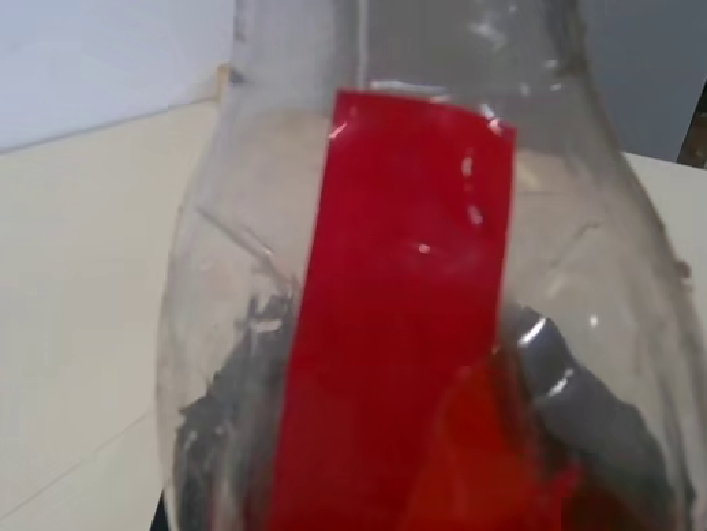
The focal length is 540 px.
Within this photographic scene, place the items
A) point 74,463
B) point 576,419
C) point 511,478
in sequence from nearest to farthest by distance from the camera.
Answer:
point 511,478 < point 576,419 < point 74,463

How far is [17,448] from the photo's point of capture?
0.744 ft

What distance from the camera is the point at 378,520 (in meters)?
0.065

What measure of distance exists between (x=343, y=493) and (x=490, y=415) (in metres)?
0.067

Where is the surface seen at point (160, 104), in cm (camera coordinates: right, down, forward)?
(-23.6, -19.7, 64.7)

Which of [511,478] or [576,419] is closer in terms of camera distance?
[511,478]

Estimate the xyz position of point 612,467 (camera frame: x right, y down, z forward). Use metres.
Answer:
(0.061, 0.048, 0.128)

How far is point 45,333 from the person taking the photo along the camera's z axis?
291mm

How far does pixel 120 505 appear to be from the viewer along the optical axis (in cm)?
20.9

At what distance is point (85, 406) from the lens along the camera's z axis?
0.249 meters

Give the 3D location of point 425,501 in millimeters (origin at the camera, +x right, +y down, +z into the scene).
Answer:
(9, 31, 72)

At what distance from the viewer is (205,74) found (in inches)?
26.87

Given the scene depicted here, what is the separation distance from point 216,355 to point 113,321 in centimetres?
13.9

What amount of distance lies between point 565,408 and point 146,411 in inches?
7.28

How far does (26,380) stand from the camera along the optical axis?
261 mm

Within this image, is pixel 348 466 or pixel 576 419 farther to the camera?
pixel 576 419

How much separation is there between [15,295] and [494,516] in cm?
33.7

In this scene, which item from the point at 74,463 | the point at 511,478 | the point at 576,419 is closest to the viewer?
the point at 511,478

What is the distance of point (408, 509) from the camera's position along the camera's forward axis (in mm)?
69

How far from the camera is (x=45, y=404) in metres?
0.248

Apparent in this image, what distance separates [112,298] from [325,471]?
0.280 m

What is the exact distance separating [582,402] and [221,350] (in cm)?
12.0
